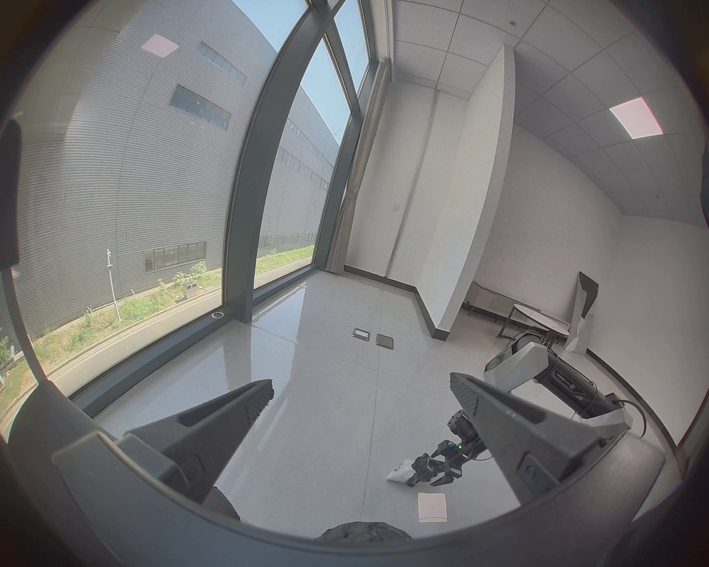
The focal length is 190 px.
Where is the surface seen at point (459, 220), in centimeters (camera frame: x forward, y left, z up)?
(160.4, -98.2, 60.5)

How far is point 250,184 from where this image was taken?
0.80 meters

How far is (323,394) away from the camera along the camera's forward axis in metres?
0.75

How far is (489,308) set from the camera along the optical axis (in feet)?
7.44

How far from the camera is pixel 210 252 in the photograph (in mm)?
818

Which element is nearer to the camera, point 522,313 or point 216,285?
point 216,285

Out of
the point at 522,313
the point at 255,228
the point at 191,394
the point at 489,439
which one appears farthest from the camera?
the point at 522,313

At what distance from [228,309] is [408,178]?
2458 millimetres

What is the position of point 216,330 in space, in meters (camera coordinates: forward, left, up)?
(0.878, 0.747, -0.249)

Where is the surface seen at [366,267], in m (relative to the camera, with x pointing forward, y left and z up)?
(2.686, -0.171, 0.249)

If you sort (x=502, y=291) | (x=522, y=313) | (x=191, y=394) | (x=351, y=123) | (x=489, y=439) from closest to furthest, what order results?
(x=489, y=439) → (x=191, y=394) → (x=522, y=313) → (x=351, y=123) → (x=502, y=291)

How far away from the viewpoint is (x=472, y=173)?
145.3 centimetres

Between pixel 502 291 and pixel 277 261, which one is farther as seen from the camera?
pixel 502 291

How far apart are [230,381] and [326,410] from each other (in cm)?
41.1

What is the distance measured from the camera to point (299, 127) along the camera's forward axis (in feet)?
3.64

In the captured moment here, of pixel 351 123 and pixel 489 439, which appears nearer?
pixel 489 439

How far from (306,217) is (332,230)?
0.54 metres

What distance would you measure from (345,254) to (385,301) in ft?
2.68

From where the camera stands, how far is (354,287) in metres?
2.22

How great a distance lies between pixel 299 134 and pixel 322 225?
1.21 meters

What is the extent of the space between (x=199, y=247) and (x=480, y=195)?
1.85 meters

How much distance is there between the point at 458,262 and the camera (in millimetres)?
1435

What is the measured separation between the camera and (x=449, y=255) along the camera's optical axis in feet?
5.43
